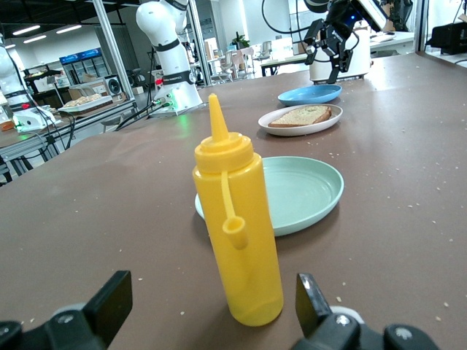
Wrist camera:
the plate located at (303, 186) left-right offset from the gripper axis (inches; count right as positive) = 4
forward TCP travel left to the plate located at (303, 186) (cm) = 24
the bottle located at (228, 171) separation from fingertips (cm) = 6
